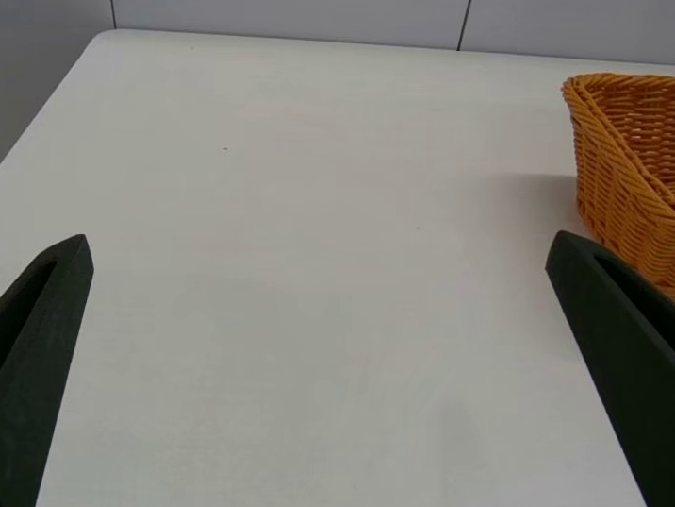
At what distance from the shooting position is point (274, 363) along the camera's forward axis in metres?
0.346

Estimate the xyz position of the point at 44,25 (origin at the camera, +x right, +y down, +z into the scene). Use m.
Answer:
(-0.328, -0.254, 0.660)

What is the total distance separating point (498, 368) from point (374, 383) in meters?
0.076

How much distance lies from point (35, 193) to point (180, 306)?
0.527 feet

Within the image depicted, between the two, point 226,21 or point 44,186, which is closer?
point 44,186

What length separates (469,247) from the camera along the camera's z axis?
0.449 m

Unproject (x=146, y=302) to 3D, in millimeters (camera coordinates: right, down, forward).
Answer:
(-119, 30, 369)

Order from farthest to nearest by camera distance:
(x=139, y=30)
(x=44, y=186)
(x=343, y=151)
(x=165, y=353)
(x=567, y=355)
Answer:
(x=139, y=30) → (x=343, y=151) → (x=44, y=186) → (x=567, y=355) → (x=165, y=353)

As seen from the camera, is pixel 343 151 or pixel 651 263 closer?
pixel 651 263

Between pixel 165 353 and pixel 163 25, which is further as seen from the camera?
pixel 163 25

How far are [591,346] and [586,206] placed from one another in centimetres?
38.8

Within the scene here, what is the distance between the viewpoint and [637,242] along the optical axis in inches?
15.49

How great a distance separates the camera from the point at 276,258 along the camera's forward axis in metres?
0.415

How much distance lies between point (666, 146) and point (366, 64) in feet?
0.985

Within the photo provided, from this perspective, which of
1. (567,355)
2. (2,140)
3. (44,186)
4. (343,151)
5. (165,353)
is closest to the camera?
(165,353)

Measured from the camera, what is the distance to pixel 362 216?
46.0 centimetres

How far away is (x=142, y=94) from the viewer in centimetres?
56.1

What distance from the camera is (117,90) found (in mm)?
561

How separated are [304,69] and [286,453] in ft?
1.449

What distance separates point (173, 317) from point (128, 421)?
0.247 feet

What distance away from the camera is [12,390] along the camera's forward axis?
7.8cm

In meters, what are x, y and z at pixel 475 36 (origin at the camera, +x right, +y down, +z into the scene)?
(0.153, -0.244, 0.710)

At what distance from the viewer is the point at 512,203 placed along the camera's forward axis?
0.500 metres
